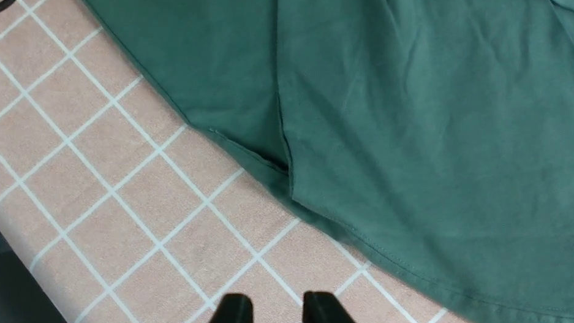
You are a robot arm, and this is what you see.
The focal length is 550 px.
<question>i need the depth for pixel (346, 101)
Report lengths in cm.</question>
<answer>36.2 cm from the camera.</answer>
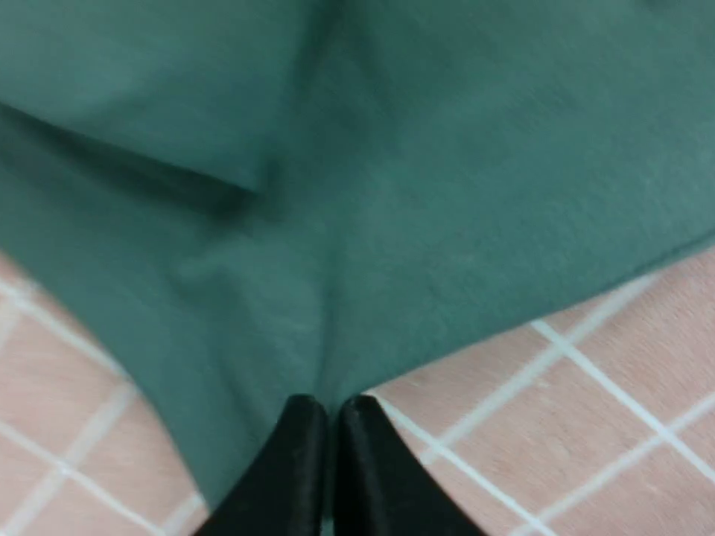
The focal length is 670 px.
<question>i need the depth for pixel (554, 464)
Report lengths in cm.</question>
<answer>20.1 cm from the camera.</answer>
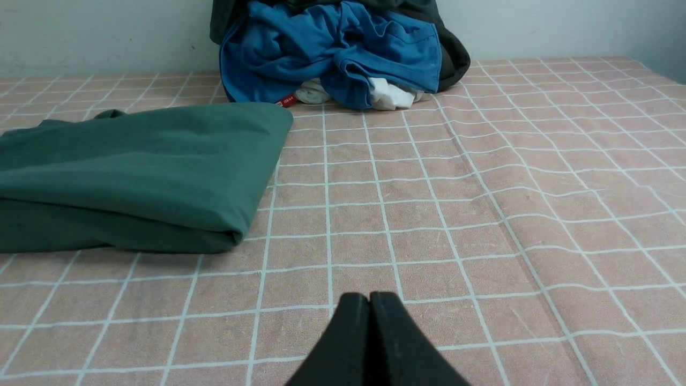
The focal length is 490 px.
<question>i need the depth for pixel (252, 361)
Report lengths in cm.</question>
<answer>28.8 cm from the camera.</answer>
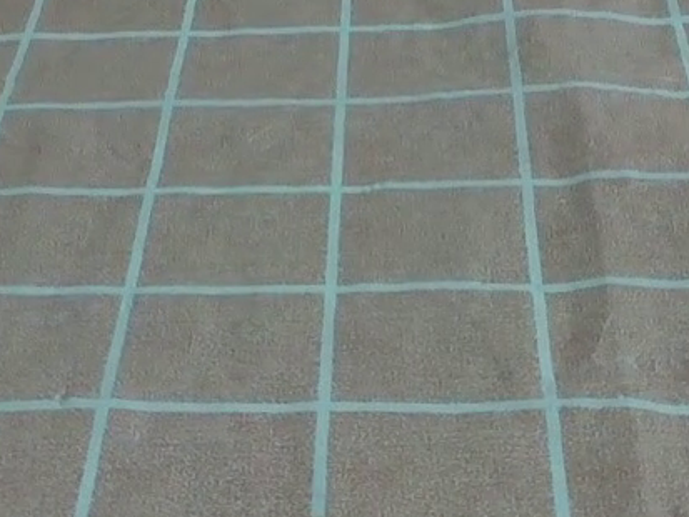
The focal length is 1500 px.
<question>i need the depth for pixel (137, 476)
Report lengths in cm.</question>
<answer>30.3 cm from the camera.</answer>
